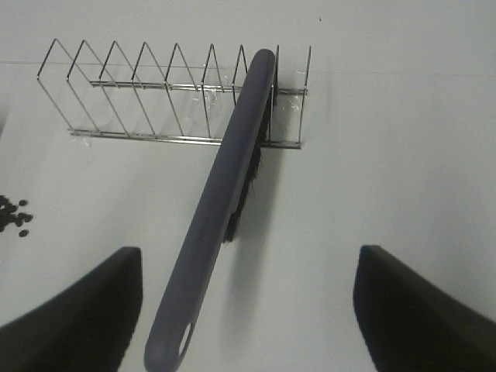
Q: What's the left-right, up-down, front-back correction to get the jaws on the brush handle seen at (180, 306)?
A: 47 millimetres to the left, 120 millimetres down, 130 millimetres forward
